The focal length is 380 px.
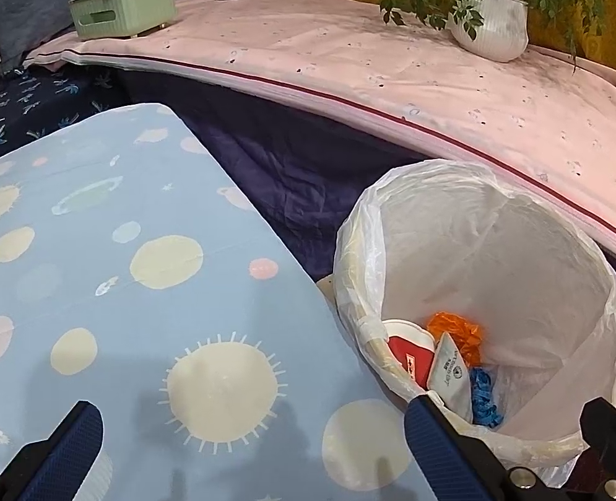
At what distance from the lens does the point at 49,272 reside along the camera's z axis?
245mm

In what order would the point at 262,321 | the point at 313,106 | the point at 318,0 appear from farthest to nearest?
1. the point at 318,0
2. the point at 313,106
3. the point at 262,321

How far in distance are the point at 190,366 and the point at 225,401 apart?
0.03 m

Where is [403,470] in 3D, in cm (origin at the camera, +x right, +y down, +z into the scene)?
(5.3, 11.0, 16.8)

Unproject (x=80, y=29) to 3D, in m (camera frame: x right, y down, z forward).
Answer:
(-0.450, -0.488, 0.600)

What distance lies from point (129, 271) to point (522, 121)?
1.516ft

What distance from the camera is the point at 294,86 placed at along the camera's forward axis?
42.0 cm

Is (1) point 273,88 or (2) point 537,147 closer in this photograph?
(2) point 537,147

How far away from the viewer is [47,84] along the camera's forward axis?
66.6 cm

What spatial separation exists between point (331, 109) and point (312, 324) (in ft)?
0.89

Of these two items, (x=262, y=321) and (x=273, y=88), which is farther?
(x=273, y=88)

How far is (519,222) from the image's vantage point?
0.33 m

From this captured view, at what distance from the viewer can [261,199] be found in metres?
0.81

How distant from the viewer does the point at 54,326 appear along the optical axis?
0.697 ft

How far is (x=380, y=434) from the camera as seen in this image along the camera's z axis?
0.597 ft

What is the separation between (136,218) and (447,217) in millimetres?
279

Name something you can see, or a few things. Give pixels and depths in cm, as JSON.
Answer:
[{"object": "blue tablecloth", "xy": [14, 285], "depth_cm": 23.5}]

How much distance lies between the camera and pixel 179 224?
0.29m
